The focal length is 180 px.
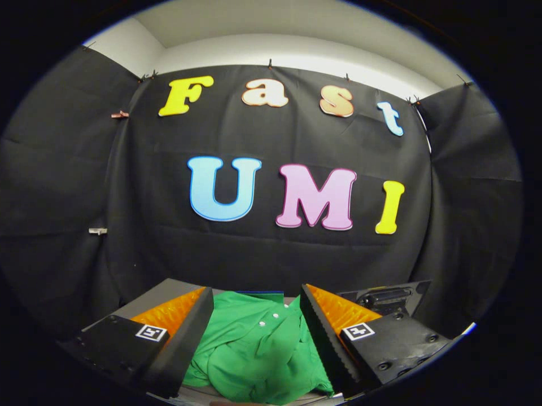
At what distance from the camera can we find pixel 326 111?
0.86 metres

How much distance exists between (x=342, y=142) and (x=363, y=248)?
0.65 meters

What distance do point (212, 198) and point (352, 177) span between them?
2.300ft

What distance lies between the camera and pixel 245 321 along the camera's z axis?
0.20 meters

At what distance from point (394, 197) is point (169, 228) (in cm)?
124.3

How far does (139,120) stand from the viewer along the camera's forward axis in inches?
30.05

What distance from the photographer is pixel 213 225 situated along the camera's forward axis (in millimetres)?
818

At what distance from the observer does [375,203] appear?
0.87 m

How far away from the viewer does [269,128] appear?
837 millimetres

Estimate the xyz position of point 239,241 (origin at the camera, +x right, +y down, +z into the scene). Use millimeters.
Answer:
(-146, 205, 829)

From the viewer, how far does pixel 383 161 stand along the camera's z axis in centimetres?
88.2

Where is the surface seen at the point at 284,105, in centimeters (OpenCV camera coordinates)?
(8.3, -60.0, 84.3)

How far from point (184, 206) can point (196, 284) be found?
0.48 m

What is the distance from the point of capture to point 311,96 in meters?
0.85

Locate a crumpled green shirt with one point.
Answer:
[254, 350]
